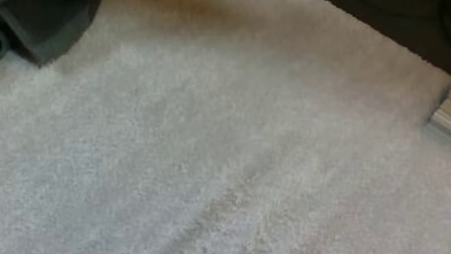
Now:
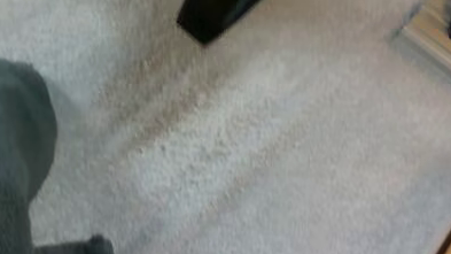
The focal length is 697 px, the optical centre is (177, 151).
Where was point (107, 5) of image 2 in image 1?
[144, 112]
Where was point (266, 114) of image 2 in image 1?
[304, 208]
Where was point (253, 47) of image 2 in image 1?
[286, 143]
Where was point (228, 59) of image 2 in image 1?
[263, 156]
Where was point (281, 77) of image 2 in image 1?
[316, 171]
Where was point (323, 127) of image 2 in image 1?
[362, 218]
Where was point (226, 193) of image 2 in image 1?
out of view
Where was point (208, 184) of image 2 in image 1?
out of view
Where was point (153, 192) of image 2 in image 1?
out of view
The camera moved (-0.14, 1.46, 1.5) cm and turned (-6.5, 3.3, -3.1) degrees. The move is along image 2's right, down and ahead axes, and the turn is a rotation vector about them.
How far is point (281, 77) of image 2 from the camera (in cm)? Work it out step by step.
In image 1: (316, 171)
Lens distortion: small
Without the rotation = (316, 171) rotated by (6.5, -3.3, 3.1) degrees = (276, 98)
Shift in y = 98 − 77 = 21 px
Pixels from centre = 98 − 151 = -53 px
Depth = (focal length × move down − pixels from centre × move ahead) ÷ shift = (697 × 1.46 − (-53) × 1.5) ÷ 21 = (1017.62 − (-79.5)) ÷ 21 = 1097.12 ÷ 21 = 52.2 cm
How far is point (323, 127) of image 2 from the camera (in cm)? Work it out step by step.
In image 1: (362, 218)
Lens distortion: small
Without the rotation = (362, 218) rotated by (6.5, -3.3, 3.1) degrees = (317, 147)
Shift in y = 147 − 127 = 20 px
Pixels from centre = 147 − 151 = -4 px
Depth = (focal length × move down − pixels from centre × move ahead) ÷ shift = (697 × 1.46 − (-4) × 1.5) ÷ 20 = (1017.62 − (-6)) ÷ 20 = 1023.62 ÷ 20 = 51.2 cm
